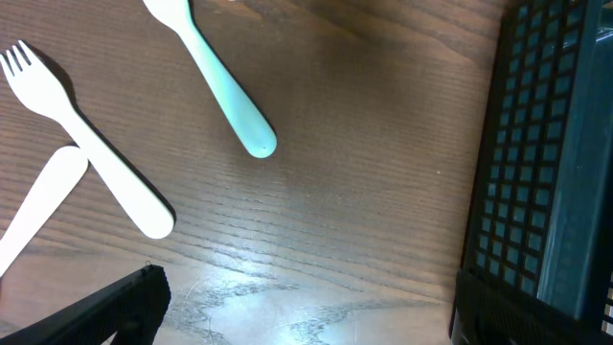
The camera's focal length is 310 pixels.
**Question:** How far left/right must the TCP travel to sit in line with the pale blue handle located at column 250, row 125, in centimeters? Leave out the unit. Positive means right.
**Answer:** -4.0

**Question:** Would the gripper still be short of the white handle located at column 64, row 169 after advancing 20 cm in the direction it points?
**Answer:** no

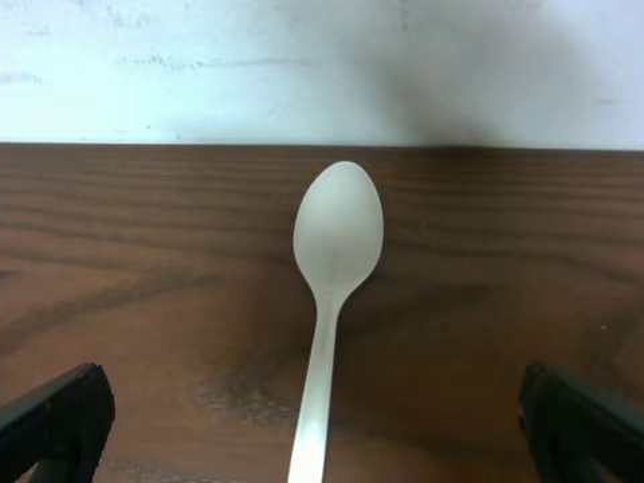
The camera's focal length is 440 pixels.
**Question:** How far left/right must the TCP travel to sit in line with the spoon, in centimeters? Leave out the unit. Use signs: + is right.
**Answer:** 1.4

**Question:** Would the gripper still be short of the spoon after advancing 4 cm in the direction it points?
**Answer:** yes

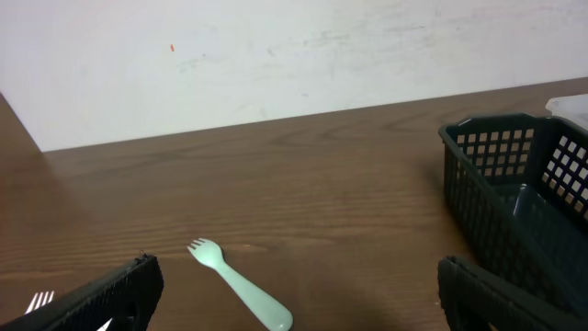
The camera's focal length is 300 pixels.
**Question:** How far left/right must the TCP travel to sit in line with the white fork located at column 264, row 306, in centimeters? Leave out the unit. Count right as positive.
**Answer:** -2.8

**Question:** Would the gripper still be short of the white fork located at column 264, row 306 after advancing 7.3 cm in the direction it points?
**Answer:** yes

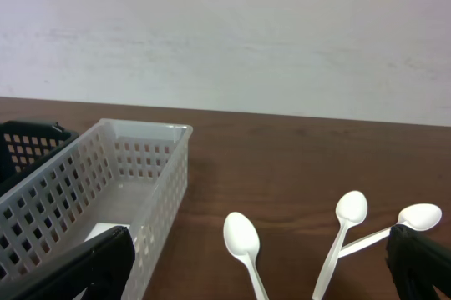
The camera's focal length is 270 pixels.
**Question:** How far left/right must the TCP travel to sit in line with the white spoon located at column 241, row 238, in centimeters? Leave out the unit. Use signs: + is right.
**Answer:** -1.5

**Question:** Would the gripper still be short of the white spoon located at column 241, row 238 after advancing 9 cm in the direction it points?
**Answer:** yes

